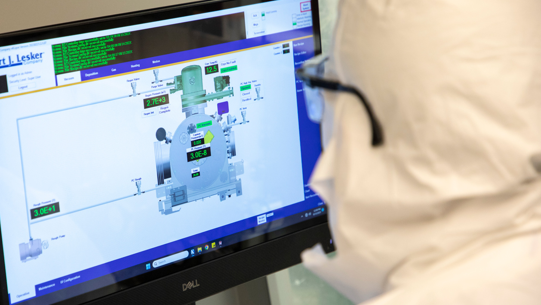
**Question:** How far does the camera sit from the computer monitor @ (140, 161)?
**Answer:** Roughly 955 mm

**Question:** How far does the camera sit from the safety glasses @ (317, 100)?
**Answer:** Roughly 791 mm

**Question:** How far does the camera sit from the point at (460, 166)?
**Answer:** Roughly 669 mm

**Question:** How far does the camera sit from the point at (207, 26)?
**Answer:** Roughly 986 mm

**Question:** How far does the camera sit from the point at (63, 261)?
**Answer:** Roughly 914 mm

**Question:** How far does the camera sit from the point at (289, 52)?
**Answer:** Roughly 1059 mm

